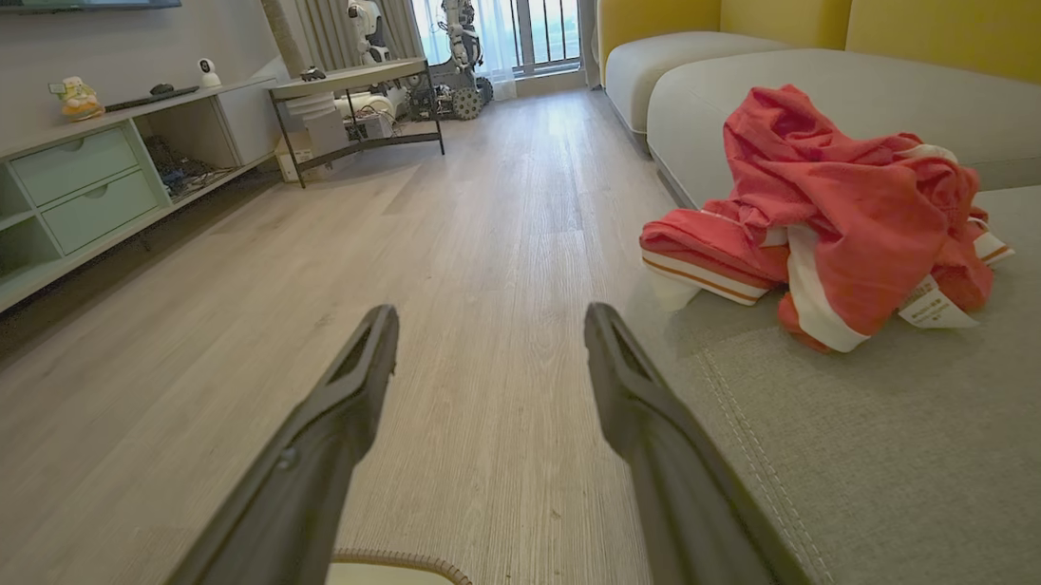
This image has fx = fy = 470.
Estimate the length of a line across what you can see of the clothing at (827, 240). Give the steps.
Real size ≈ 14.6 cm
Opposite edges: (790, 332), (868, 139)
Apparent size = √((868 − 790)² + (332 − 139)²) = 208 px
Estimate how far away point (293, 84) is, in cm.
213.4
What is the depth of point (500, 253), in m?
1.309
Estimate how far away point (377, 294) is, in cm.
121.1
